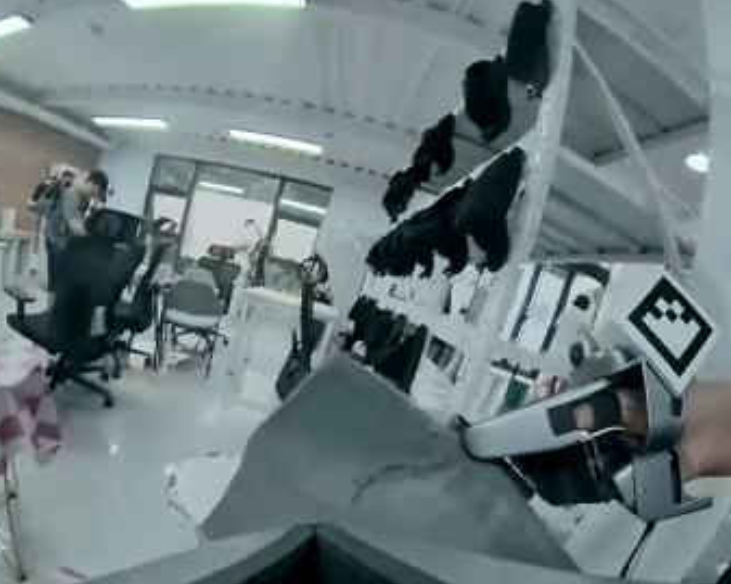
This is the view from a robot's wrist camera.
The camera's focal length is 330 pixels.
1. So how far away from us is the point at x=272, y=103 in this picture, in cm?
356.4 centimeters.
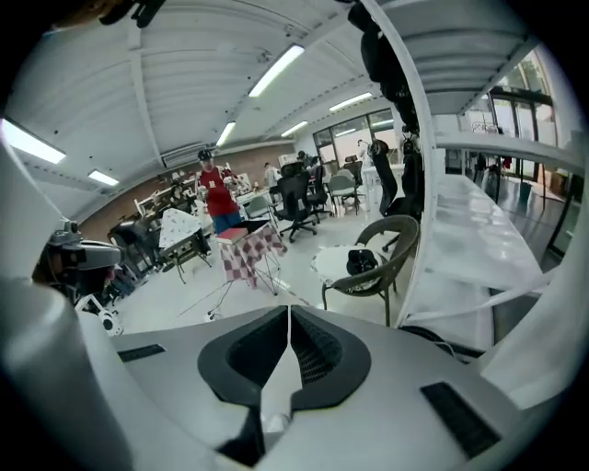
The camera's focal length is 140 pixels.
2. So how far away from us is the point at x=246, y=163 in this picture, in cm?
413.7 centimeters.
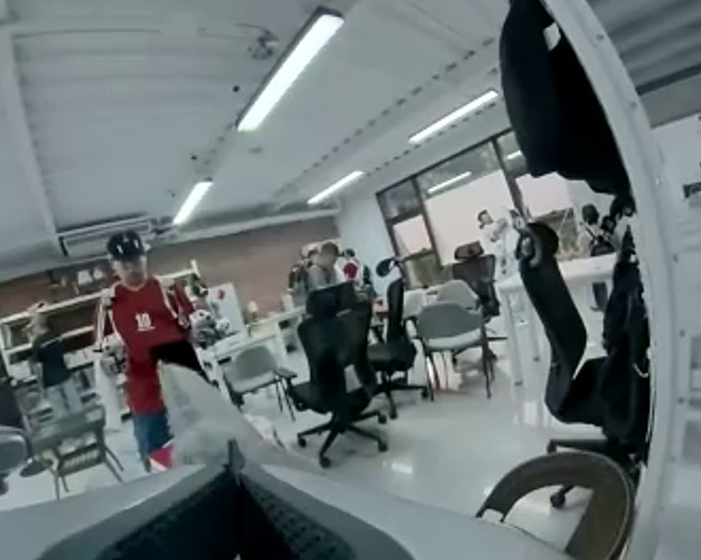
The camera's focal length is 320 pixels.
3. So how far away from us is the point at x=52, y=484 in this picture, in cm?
170.1 centimeters.
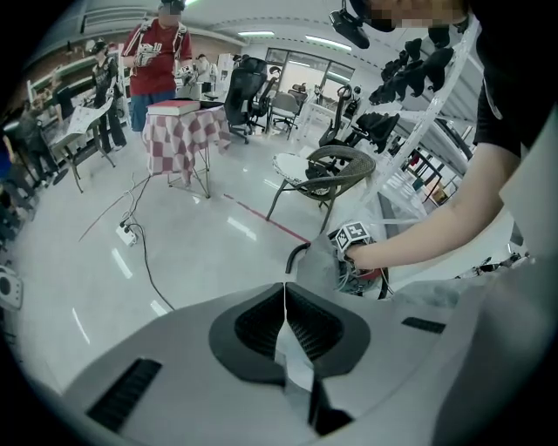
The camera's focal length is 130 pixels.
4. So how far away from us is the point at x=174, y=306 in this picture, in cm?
52.8 centimeters.
